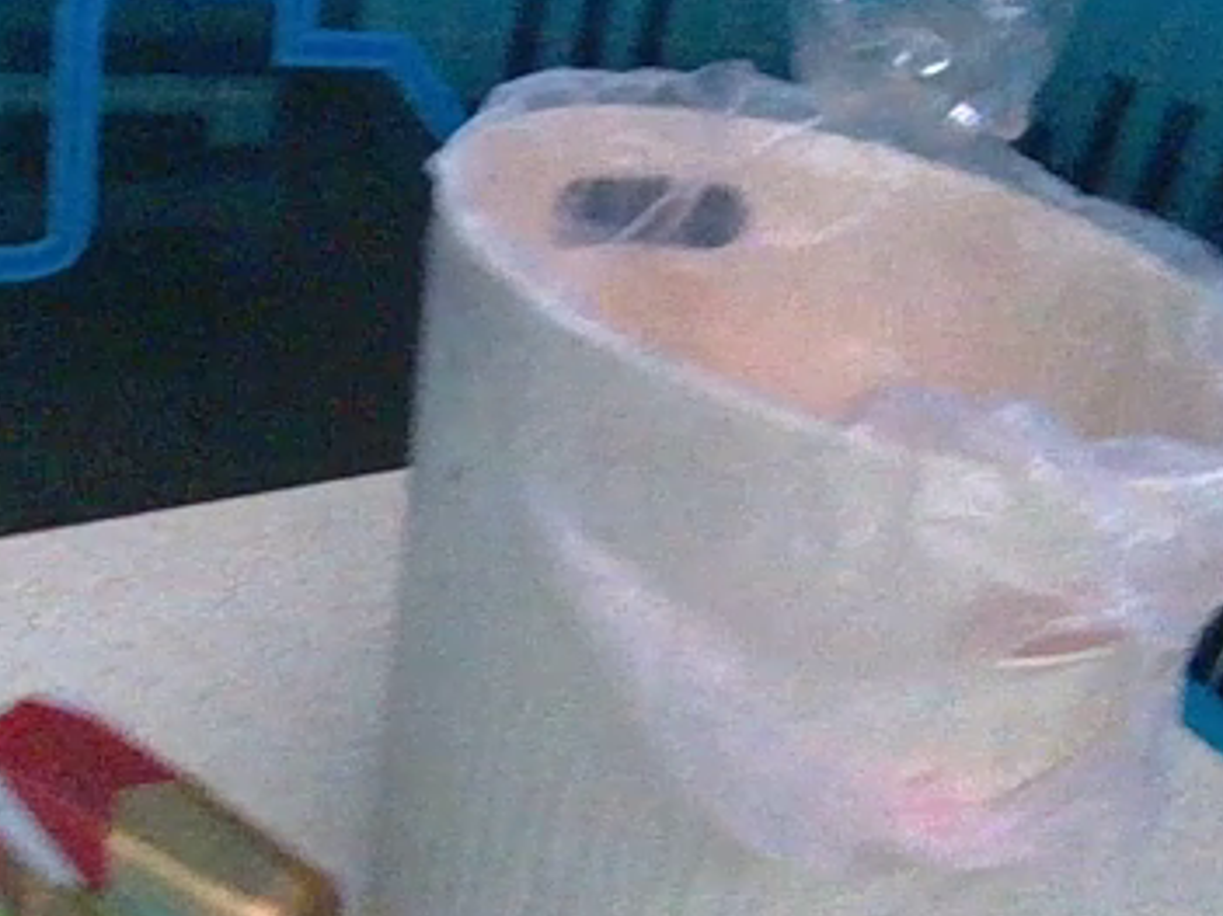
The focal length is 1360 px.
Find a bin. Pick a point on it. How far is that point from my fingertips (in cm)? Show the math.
Where the fingertips would meet: pixel (589, 890), depth ≈ 9.3 cm
Bin: pixel (608, 708), depth ≈ 35.3 cm
Forward = object depth − fingertip depth = 35.3 − 9.3 = 26.0 cm
Right of the fingertips ≈ 0.8 cm
Down from the fingertips ≈ 4.8 cm
Straight-line distance = √(forward² + right² + down²) = √(26.0² + 0.8² + 4.8²) = 26.5 cm
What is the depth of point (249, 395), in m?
0.728
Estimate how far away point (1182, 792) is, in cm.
69.6
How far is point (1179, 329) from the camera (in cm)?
44.8
